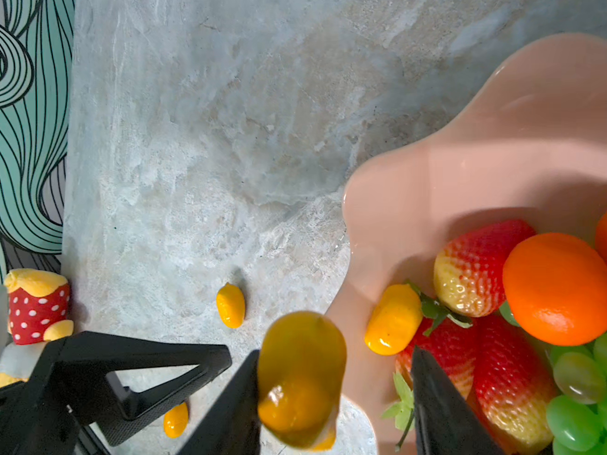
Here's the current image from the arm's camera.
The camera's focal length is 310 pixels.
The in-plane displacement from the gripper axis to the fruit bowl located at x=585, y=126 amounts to 11.1 cm to the right and 5.0 cm up.
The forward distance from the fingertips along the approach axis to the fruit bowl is 7.4 cm.
